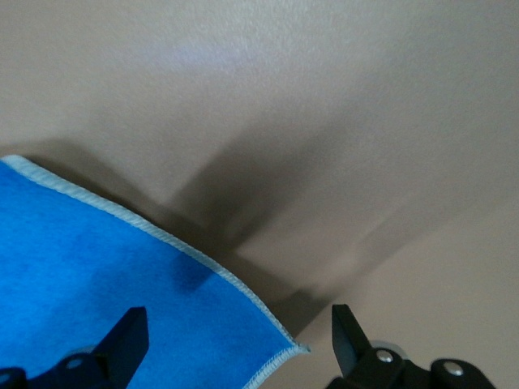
Looking down from my wrist, is the blue cloth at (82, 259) off to my left?
[a] No
[b] Yes
-> [b]
